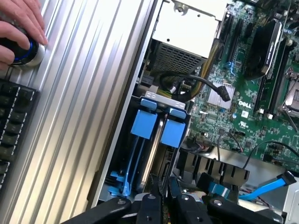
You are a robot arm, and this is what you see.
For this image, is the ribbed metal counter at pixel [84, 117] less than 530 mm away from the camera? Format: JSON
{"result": true}

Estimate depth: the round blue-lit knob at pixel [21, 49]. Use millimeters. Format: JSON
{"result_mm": 292}

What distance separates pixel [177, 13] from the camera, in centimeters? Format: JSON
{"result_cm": 19}

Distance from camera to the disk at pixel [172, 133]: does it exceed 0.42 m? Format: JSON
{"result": false}

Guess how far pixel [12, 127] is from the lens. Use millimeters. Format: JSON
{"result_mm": 293}

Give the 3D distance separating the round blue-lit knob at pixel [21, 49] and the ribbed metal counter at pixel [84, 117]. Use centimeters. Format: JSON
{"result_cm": 15}

